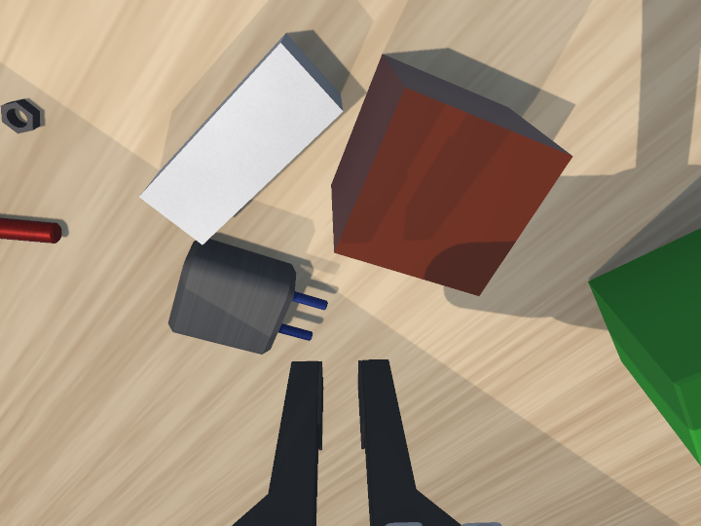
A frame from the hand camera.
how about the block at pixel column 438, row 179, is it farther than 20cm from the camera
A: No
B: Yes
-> A: No
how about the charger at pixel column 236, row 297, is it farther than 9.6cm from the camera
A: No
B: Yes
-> B: Yes
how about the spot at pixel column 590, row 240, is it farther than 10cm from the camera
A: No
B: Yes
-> B: Yes
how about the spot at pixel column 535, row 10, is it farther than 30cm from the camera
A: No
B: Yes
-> A: No
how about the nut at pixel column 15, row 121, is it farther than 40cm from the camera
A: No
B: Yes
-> A: No
